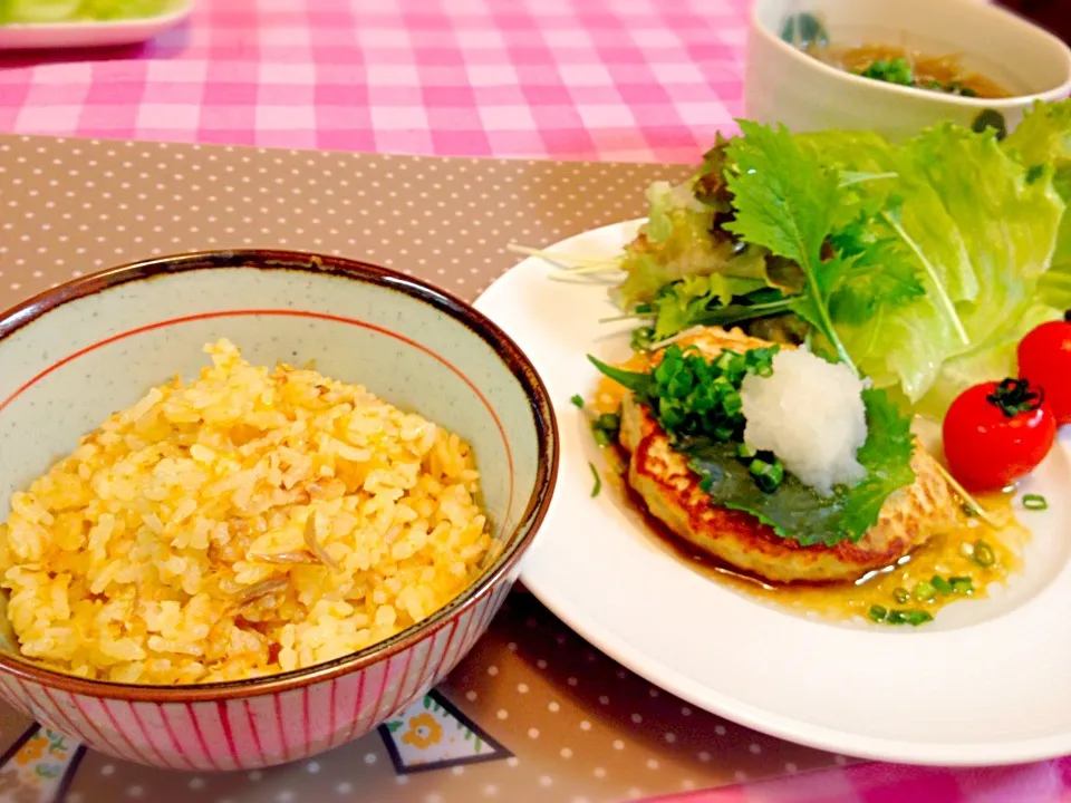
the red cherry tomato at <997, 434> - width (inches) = 1.1
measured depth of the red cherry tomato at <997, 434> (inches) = 12.0
